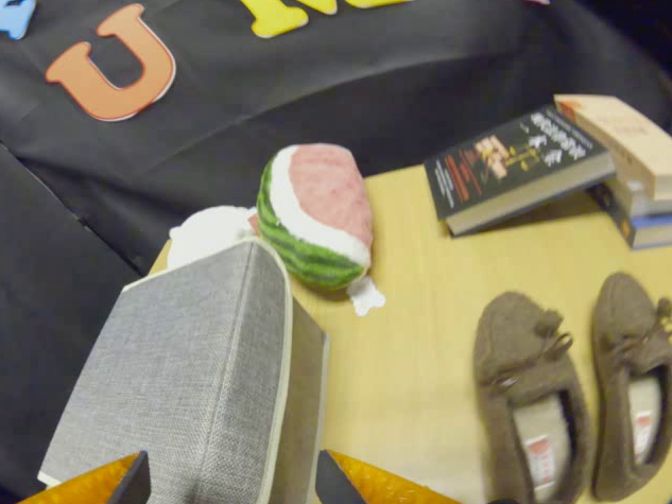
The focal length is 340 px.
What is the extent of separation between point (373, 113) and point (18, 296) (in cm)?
106.2

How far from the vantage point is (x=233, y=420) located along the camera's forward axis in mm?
159

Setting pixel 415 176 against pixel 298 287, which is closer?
pixel 298 287

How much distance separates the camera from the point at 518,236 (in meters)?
0.42

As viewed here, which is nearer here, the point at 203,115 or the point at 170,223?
the point at 203,115

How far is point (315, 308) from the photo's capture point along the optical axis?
446 millimetres

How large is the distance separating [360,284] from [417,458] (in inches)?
10.12

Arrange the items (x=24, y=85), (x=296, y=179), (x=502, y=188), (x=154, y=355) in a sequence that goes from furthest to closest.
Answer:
1. (x=24, y=85)
2. (x=296, y=179)
3. (x=502, y=188)
4. (x=154, y=355)

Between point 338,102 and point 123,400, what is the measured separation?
682mm

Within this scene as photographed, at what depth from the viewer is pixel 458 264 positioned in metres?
0.42

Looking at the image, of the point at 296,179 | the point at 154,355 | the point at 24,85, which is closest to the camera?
the point at 154,355

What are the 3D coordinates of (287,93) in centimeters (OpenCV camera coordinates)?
(-7.4, -38.1, 63.8)

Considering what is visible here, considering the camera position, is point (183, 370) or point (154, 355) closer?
point (183, 370)

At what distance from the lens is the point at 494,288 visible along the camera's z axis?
371 mm

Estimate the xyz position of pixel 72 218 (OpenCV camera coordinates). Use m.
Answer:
(-0.762, -0.154, 0.799)

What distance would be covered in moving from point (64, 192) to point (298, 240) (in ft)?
2.85

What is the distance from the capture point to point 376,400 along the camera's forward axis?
31.2cm

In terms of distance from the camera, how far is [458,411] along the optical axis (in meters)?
0.27

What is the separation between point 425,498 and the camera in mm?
85

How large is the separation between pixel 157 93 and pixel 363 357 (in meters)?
0.74

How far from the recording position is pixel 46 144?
0.67 meters

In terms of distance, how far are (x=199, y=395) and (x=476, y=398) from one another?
0.25 metres

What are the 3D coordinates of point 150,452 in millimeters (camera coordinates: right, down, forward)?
(-102, 133, 143)
